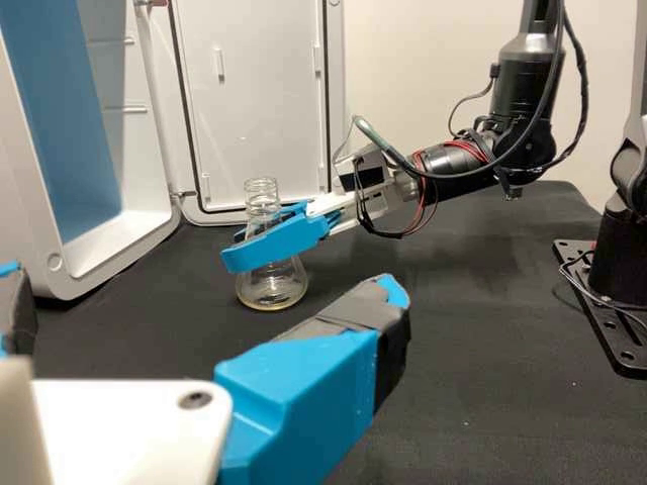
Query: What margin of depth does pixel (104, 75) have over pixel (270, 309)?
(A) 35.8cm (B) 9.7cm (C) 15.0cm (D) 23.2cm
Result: C
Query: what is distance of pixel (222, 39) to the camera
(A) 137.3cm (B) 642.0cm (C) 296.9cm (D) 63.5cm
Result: D
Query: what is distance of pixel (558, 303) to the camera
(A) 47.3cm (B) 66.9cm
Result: A
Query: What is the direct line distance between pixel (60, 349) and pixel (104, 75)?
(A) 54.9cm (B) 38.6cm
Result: B
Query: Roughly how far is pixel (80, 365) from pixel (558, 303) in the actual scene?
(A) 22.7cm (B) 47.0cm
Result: B
